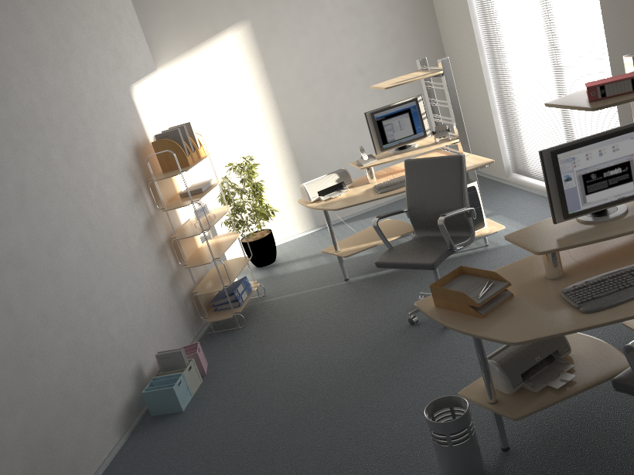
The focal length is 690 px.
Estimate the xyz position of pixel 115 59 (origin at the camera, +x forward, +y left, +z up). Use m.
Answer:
(5.43, 1.59, 1.40)

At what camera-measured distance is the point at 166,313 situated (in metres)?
5.38

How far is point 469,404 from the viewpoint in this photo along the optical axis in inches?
148

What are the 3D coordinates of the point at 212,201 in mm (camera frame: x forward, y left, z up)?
(7251, 1102, 375)

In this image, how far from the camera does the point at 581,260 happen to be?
332 centimetres

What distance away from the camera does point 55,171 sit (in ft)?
14.6

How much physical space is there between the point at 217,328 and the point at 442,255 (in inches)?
89.1

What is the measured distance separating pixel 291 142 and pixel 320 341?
291 cm

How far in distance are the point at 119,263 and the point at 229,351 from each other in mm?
1087

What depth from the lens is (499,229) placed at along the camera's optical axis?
5638 millimetres

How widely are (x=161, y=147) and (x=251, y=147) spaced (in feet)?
6.16

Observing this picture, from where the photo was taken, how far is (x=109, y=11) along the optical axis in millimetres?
5494

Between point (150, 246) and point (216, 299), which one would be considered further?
point (216, 299)

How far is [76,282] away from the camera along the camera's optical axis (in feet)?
14.5

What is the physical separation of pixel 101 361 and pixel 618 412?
3.11 metres

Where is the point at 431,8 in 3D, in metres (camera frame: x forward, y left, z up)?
(7.31, -1.22, 2.45)

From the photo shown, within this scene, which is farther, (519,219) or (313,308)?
(519,219)

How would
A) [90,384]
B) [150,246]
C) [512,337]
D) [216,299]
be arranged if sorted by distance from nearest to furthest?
[512,337] < [90,384] < [150,246] < [216,299]

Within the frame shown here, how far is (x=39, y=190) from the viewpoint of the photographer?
4.27 meters

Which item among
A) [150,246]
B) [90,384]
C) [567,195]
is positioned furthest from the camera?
[150,246]

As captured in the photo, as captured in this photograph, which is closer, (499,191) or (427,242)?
(427,242)

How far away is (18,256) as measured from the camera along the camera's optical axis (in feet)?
13.1

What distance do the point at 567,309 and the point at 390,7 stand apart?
5.09 meters
